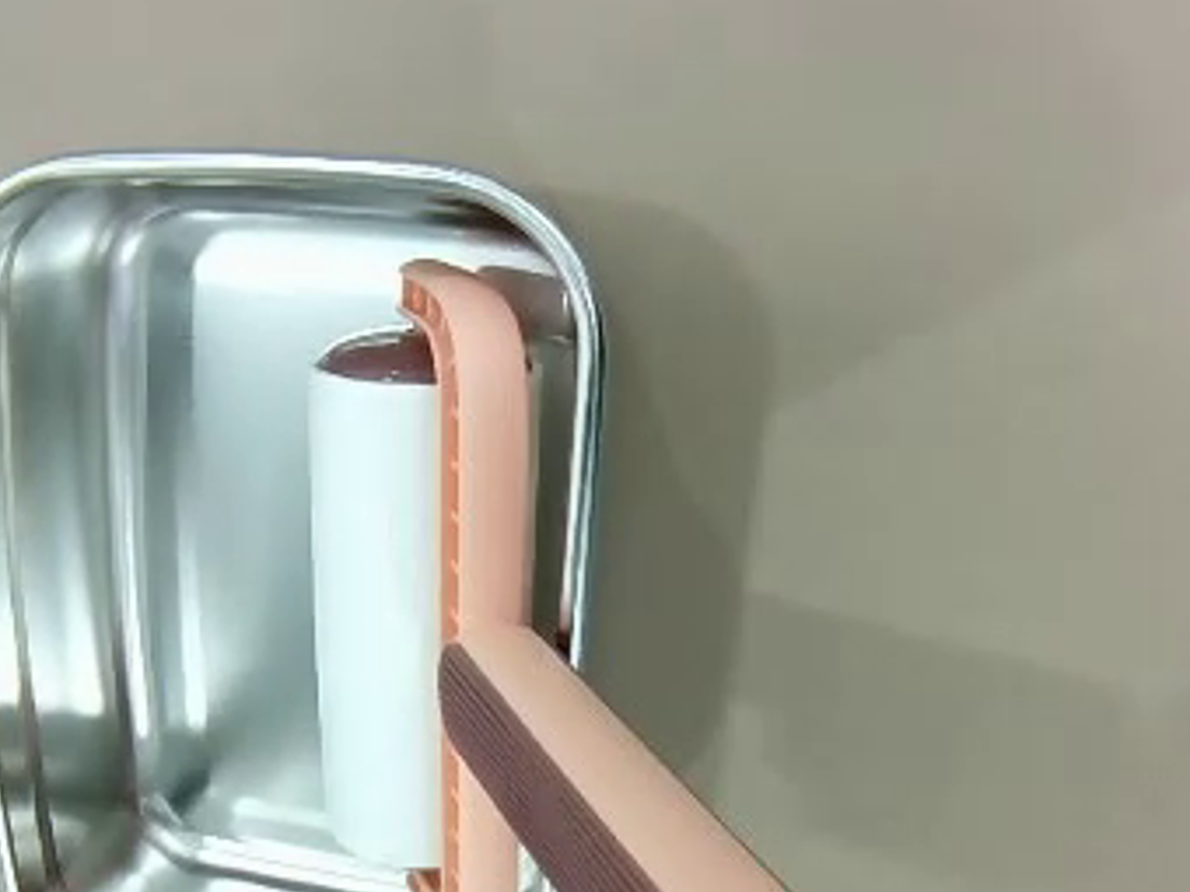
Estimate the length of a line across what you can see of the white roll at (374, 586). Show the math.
Physical size ≈ 10.6 cm
Edge pixels: (374, 334), (374, 858)
Apparent size = 858 - 334 = 524 px
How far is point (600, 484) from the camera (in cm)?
26.9
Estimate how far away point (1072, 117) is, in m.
0.23
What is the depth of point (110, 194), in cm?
23.1
